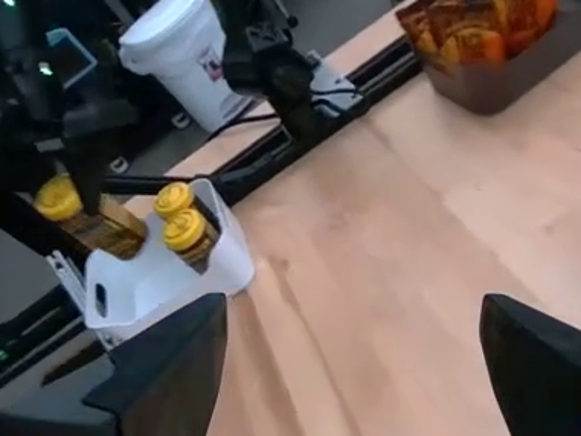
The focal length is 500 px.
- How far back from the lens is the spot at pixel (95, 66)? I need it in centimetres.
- 254.7 centimetres
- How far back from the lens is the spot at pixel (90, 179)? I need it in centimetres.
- 45.6 centimetres
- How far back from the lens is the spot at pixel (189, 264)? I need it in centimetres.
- 54.8 centimetres
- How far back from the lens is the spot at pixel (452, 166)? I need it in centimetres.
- 54.4 centimetres
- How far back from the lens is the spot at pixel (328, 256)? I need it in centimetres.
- 55.6 centimetres
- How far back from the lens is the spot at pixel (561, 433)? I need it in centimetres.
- 7.7 centimetres
